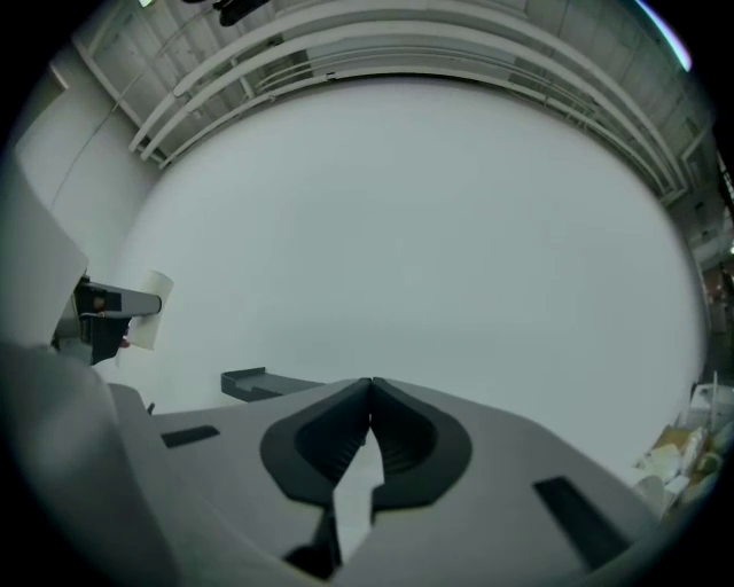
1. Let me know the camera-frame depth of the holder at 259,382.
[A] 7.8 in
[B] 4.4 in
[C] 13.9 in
A
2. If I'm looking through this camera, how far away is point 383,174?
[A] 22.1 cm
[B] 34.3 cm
B
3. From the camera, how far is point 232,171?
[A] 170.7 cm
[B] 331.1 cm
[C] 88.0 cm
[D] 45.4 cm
D
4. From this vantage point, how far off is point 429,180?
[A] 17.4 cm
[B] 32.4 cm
B
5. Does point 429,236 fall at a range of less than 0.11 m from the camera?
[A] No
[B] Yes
A
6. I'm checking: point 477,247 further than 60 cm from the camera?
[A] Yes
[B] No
B
